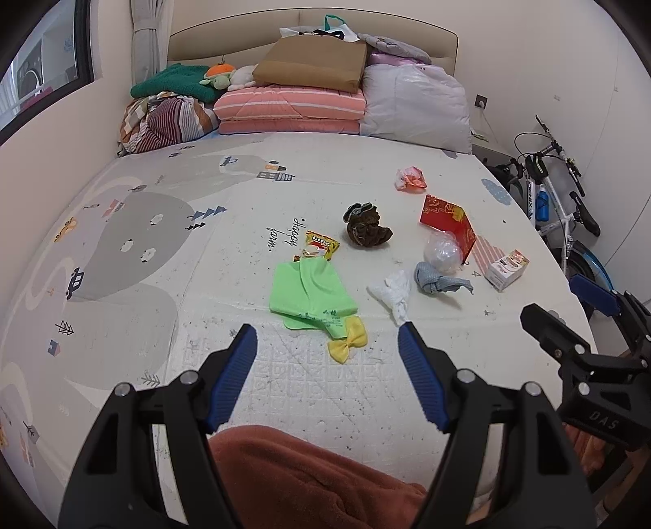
the surface at (374,444) depth (from camera) (centimeters) ... 26.6
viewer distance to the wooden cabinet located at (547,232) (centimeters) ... Not in this picture.
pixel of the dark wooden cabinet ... No dark wooden cabinet in view.
camera-to-surface at (174,342) distance (centimeters) ... 31.4
depth excess of the surface at (457,86) over the mat located at (326,387) (centimeters) ... 45.0
